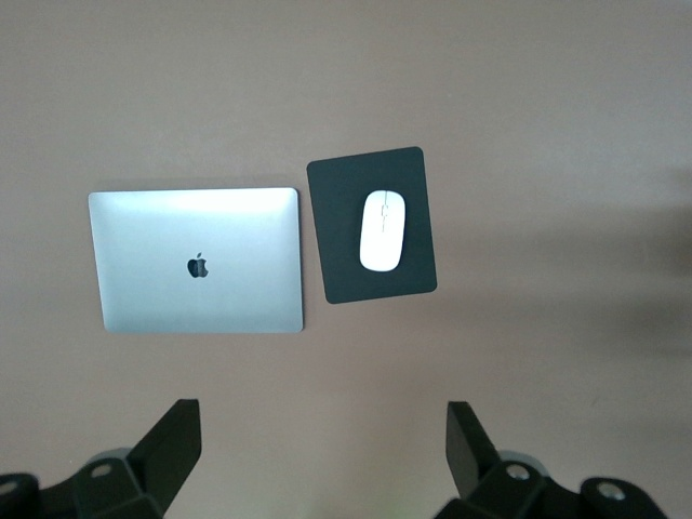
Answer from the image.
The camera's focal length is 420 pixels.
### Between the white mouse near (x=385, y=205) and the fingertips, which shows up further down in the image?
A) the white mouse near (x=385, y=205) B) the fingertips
B)

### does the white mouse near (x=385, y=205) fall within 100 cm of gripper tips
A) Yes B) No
A)

